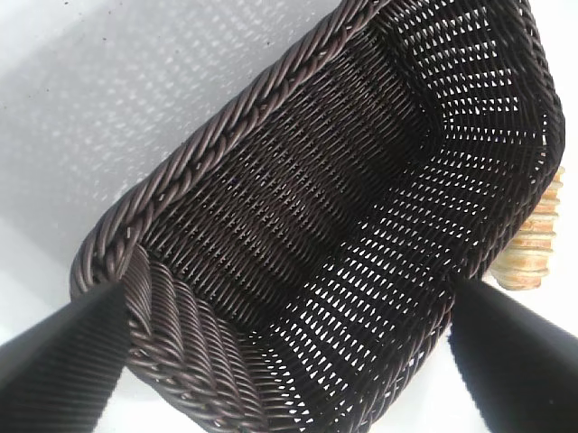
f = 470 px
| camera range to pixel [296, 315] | 0.345 metres |
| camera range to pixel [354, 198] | 0.375 metres |
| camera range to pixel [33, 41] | 0.269 metres |
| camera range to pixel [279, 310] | 0.352 metres |
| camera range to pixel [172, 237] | 0.304 metres |
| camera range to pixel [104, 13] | 0.285 metres |
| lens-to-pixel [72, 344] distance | 0.094 metres |
